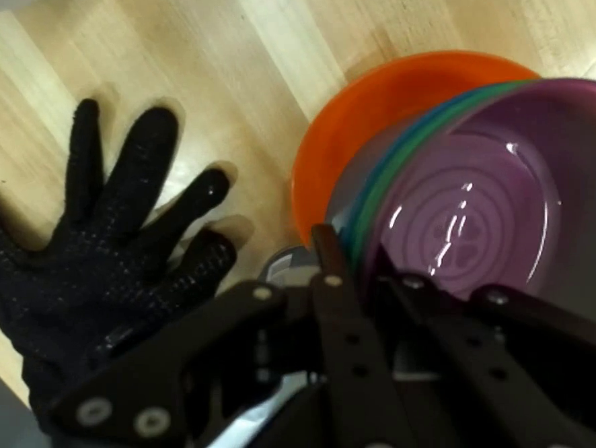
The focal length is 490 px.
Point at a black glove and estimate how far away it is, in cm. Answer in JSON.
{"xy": [82, 295], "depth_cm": 30.0}
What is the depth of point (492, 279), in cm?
20.5
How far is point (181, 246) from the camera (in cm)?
30.3
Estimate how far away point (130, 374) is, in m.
0.090
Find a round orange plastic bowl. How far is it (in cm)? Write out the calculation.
Location: (420, 79)
Edge pixels: (291, 191), (482, 53)
Size in the image = sqrt((482 - 291)^2 + (191 - 53)^2) = 236 px
Physical size ≈ 10.2 cm
Depth = focal length * physical size / size in the image = 490 * 10.2 / 236 = 21.2 cm
